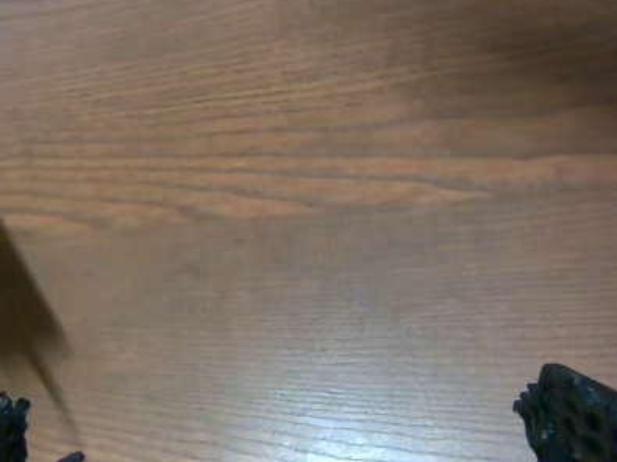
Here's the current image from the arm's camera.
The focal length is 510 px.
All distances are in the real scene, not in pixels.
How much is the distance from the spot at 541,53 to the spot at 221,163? Looks like 21 cm.
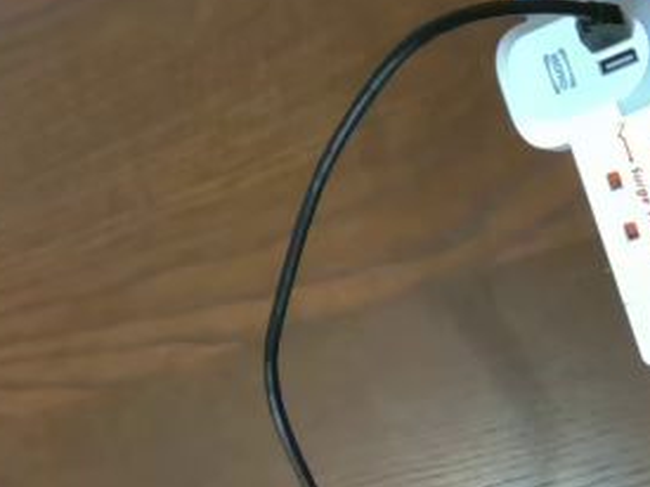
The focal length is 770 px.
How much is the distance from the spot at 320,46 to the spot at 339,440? Looks like 20 cm.
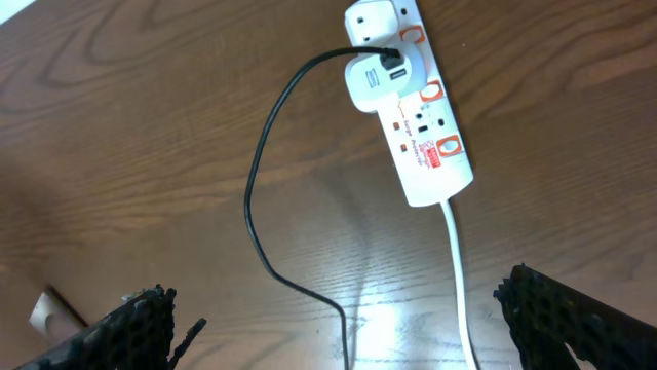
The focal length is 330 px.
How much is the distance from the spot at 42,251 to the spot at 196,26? Looks like 43 cm.
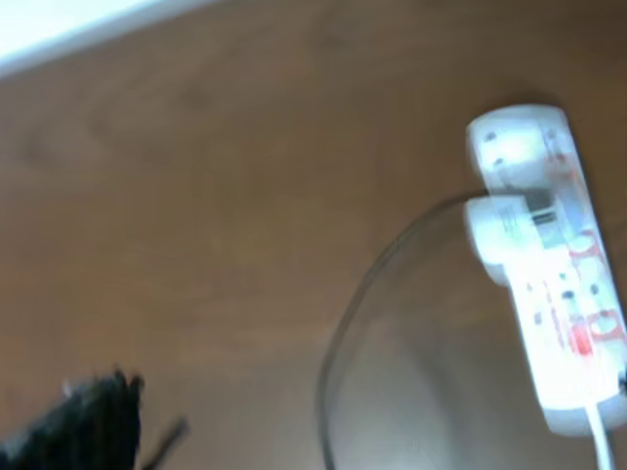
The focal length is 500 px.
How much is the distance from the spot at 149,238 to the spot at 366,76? Looks like 24 cm.
